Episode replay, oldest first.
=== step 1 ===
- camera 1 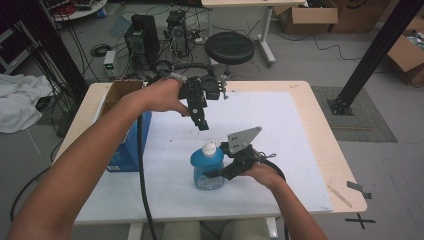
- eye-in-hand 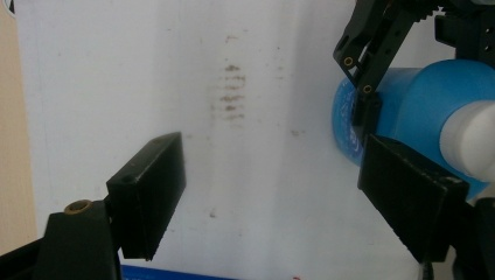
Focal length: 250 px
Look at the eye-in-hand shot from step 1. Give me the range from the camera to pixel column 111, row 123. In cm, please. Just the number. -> 31.1
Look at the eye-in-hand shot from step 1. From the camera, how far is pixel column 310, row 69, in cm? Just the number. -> 28.2
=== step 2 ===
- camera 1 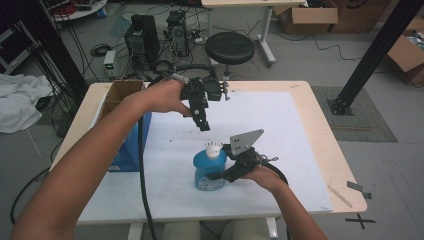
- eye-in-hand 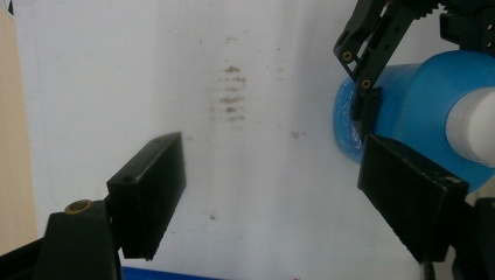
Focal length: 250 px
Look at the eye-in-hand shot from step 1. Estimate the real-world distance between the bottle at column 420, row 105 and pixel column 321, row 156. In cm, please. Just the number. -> 17.7
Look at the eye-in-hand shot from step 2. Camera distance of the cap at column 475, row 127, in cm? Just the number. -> 9.9
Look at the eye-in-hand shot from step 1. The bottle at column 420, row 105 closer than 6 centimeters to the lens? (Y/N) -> N
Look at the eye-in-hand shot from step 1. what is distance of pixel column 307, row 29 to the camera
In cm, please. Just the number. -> 27.6
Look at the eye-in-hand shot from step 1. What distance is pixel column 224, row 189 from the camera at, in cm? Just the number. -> 31.0
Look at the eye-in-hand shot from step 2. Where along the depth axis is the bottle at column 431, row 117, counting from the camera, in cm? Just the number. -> 11.8
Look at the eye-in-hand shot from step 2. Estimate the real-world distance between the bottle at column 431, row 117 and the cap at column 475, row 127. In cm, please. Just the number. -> 2.1
